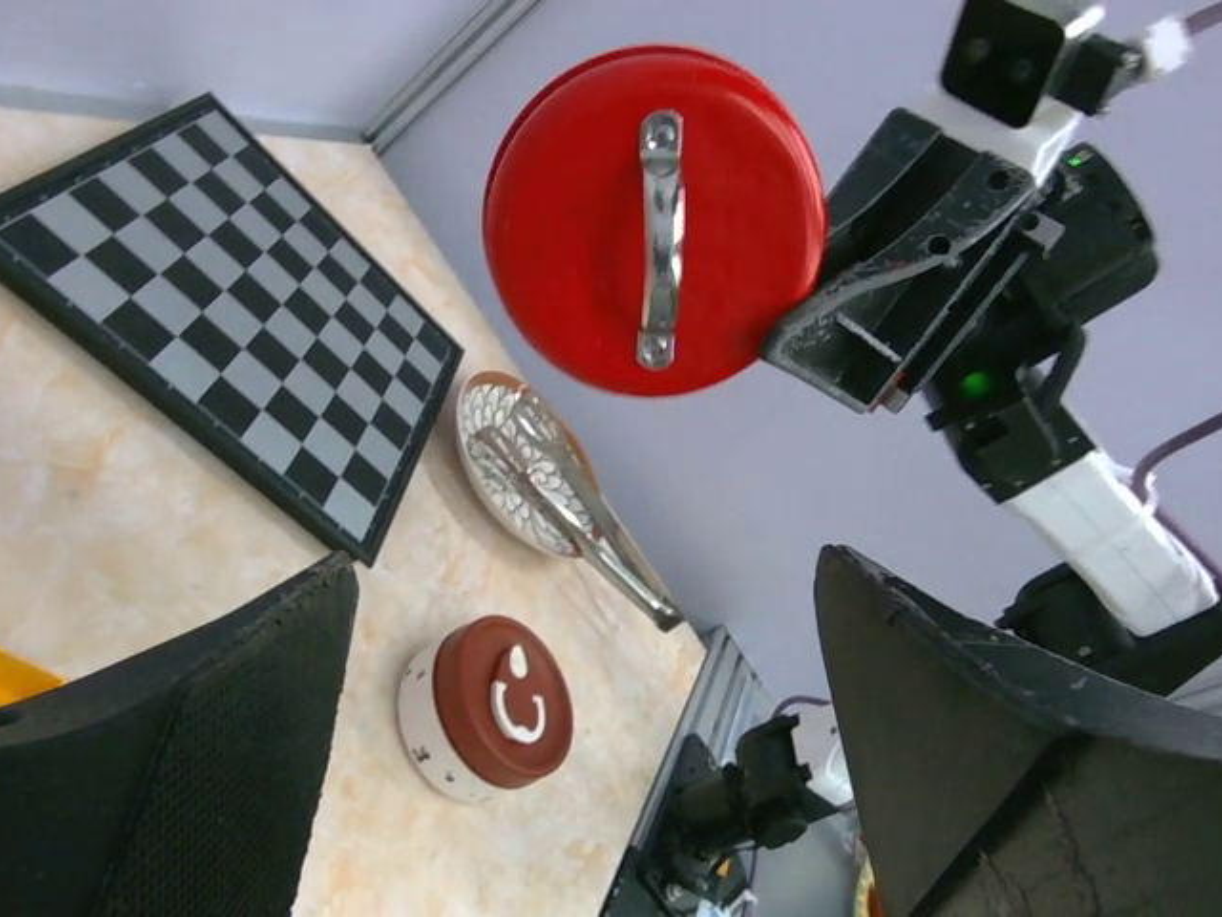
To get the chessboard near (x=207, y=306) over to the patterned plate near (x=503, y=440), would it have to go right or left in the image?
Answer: Right.
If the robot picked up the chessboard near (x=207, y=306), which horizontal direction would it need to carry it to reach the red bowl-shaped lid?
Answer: Right.
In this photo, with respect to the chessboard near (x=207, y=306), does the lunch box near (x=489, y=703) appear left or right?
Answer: Right.
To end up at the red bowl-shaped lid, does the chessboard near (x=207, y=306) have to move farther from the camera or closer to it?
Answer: Closer.
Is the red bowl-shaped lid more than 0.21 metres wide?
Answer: No.
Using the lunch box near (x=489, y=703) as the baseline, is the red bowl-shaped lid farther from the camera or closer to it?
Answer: Closer.
